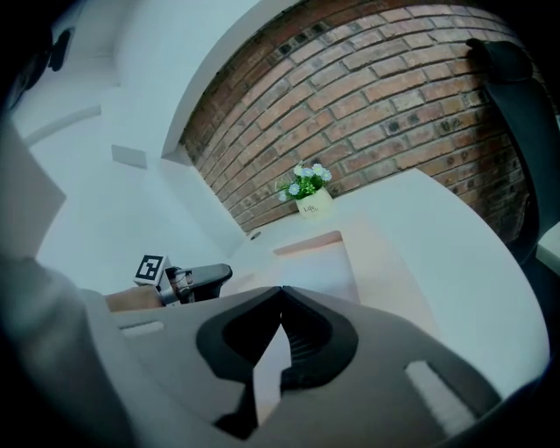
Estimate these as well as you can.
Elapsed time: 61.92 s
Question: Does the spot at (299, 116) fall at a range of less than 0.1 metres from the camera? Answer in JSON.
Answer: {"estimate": false}

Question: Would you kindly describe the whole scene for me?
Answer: This is a wide, fisheye-style view over a white table, with a brick wall behind it and dark gripper parts close to the camera. A small pot of white or pale flowers with green leaves stands near the wall, and a shallow, pale tray-like object lies on the table. On the left, a hand or wrist is visible beside another dark device with a black-and-white square marker.

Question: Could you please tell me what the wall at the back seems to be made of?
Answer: Reddish-brown bricks

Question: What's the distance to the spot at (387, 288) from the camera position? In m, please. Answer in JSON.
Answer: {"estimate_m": 0.101}

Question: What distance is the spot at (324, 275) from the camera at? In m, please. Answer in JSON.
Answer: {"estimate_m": 0.230}

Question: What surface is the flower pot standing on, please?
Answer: A white tabletop

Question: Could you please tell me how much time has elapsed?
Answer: The elapsed time is 61.92 seconds.

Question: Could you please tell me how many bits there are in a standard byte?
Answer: Eight bits

